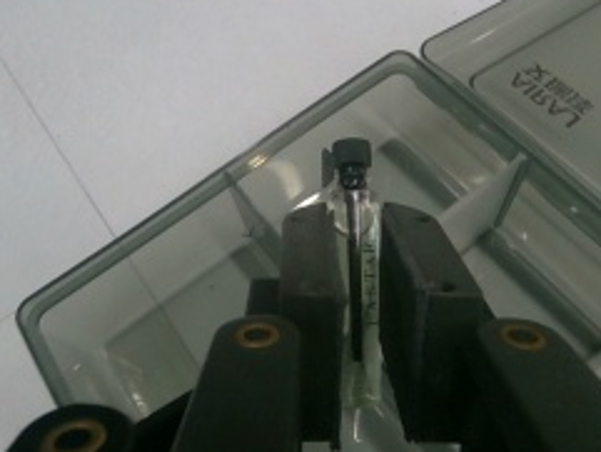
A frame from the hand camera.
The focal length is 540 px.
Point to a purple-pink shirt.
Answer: not in the image
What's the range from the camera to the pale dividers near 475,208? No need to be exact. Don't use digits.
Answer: one hundred forty-three millimetres
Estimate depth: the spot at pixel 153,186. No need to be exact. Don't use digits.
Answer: one hundred ninety-seven millimetres
